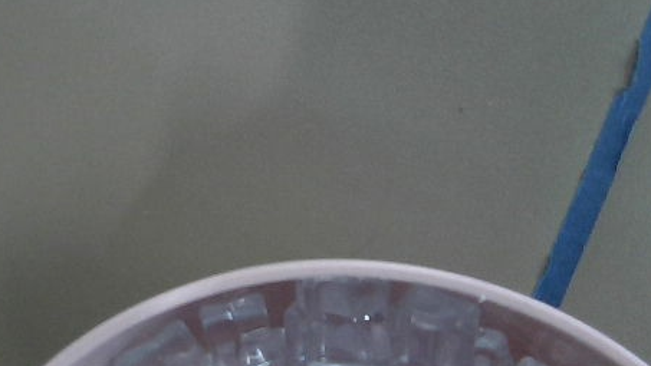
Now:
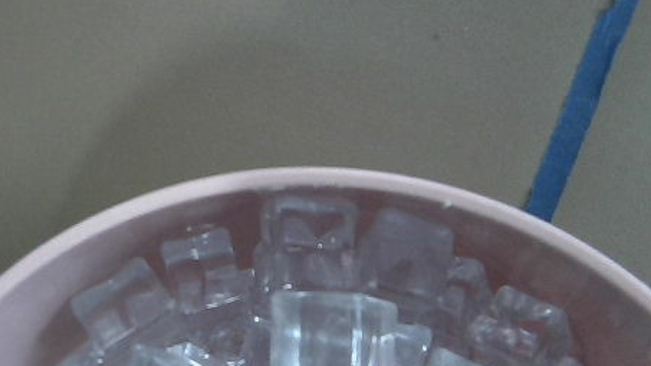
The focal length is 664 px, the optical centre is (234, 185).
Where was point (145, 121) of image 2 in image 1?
[181, 180]
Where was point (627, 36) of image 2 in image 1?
[642, 114]
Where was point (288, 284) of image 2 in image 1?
[324, 356]
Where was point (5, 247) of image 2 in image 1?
[41, 296]
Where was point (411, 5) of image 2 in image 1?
[438, 78]
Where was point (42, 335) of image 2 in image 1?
out of view
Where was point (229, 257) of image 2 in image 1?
[263, 319]
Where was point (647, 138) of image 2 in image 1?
out of view
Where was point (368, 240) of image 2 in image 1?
[399, 312]
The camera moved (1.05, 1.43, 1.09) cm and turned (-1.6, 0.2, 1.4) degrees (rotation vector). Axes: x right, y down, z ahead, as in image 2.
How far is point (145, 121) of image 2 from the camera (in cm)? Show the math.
Same point in image 1: (181, 180)
Lens distortion: small
Corrected for the turn = (181, 180) rotated by (1.6, -0.2, -1.4) degrees = (178, 163)
Disparity in y = 163 - 121 = 42 px
Pixels from centre = 163 - 185 = -22 px
Depth = (focal length · move down - pixels from centre · move ahead) / disparity = (664 · 1.43 - (-22) · 1.09) / 42 = (949.52 - (-23.98)) / 42 = 973.5 / 42 = 23.2 cm
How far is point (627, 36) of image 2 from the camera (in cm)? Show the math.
Same point in image 1: (642, 114)
Lens distortion: small
Corrected for the turn = (642, 114) rotated by (1.6, -0.2, -1.4) degrees = (638, 85)
Disparity in y = 85 - 36 = 49 px
Pixels from centre = 85 - 185 = -100 px
Depth = (focal length · move down - pixels from centre · move ahead) / disparity = (664 · 1.43 - (-100) · 1.09) / 49 = (949.52 - (-109)) / 49 = 1058.52 / 49 = 21.6 cm
